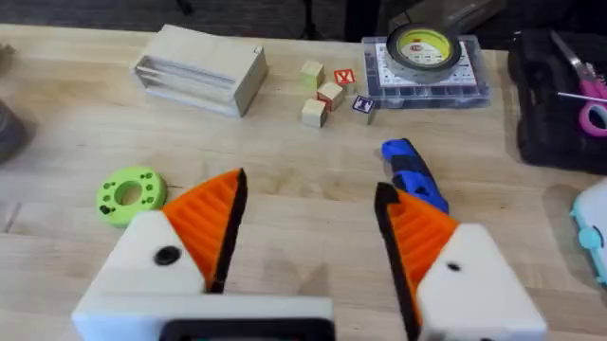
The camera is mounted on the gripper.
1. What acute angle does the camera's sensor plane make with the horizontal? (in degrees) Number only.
29
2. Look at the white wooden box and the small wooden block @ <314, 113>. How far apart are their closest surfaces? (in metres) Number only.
0.09
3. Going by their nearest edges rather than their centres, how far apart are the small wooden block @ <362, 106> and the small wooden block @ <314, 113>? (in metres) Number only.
0.04
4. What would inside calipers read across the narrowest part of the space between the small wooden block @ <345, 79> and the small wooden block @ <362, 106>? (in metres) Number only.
0.03
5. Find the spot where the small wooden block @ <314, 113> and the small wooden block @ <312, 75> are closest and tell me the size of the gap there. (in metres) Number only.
0.05
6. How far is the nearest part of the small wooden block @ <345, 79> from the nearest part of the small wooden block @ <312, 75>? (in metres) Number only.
0.02
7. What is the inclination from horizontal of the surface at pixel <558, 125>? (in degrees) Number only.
8
